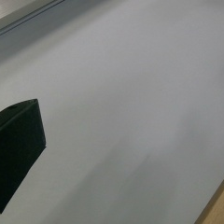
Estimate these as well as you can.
The photo places the surface at column 26, row 189 at a depth of 13.4 cm.
The distance from the surface at column 101, row 214 to the surface at column 89, row 157 is 3.7 cm.
The depth of the surface at column 143, row 16 is 22.3 cm.
The distance from the camera to the surface at column 62, row 139 is 15.1 cm.
The surface at column 110, row 132 lies at roughly 14.9 cm from the camera.
Along the camera's viewing axis, the surface at column 89, row 157 is 14.1 cm out.
A string stretched from the surface at column 26, row 189 to the surface at column 143, row 16 would measure 20.1 cm.
The range from the camera to the surface at column 101, row 214 is 12.1 cm.
